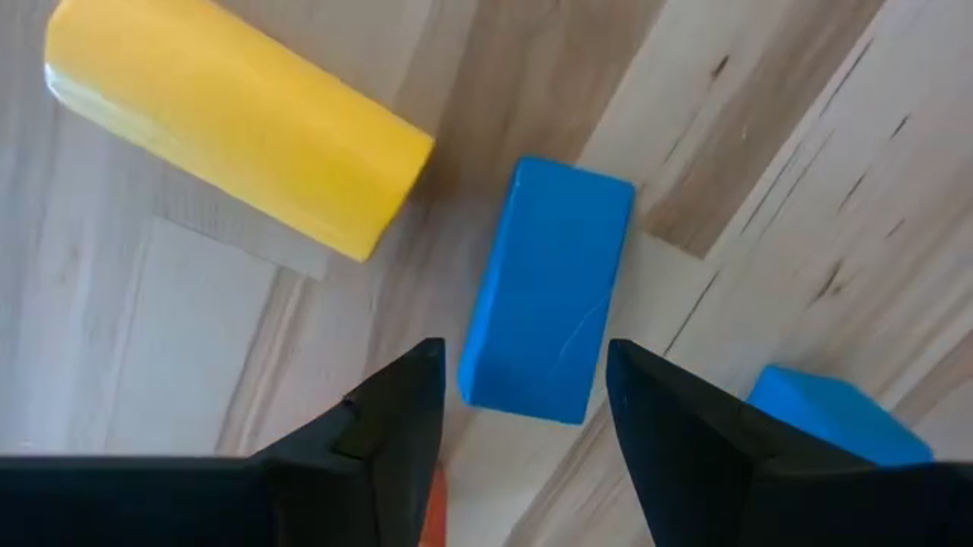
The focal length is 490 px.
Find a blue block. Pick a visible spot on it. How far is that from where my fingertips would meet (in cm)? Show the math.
Where the fingertips would meet: pixel (535, 364), depth ≈ 11.0 cm
Blue block: pixel (528, 362), depth ≈ 11.3 cm
Forward = object depth − fingertip depth = 11.3 − 11.0 = 0.3 cm
Right of the fingertips ≈ -0.1 cm
Down from the fingertips ≈ 0.0 cm
Straight-line distance = √(forward² + right² + down²) = √(0.3² + (-0.1)² + 0.0²) = 0.3 cm
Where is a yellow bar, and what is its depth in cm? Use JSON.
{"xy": [163, 69], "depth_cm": 8.2}
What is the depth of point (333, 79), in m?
0.093
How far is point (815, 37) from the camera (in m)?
0.110
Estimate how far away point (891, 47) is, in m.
0.112
